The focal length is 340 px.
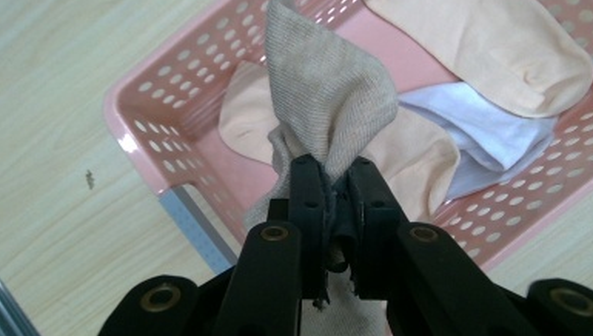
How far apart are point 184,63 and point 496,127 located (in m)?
0.217

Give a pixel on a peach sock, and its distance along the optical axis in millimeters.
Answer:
(475, 33), 257 millimeters

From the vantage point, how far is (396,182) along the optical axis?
0.239m

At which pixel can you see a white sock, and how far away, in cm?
[498,134], 22.6 cm

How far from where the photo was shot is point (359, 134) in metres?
0.097

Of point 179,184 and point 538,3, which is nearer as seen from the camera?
point 179,184

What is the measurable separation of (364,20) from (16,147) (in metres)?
0.309

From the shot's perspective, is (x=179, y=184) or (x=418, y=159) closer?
(x=179, y=184)

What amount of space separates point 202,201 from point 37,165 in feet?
0.579

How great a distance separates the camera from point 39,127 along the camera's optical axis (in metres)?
0.283

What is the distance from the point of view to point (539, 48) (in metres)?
0.253

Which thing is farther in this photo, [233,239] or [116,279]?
[116,279]

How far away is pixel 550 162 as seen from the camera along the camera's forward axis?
0.716ft

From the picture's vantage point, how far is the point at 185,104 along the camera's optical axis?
0.254m

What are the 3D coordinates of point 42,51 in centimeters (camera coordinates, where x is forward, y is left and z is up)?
(28.3, 21.4, 9.8)

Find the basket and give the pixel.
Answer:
[140,137]

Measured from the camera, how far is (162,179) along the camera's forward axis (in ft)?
0.616

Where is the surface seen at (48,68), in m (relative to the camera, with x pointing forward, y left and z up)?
(0.282, 0.209, 0.084)

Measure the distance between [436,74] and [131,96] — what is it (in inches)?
8.68

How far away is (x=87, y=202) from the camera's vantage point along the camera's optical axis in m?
0.280
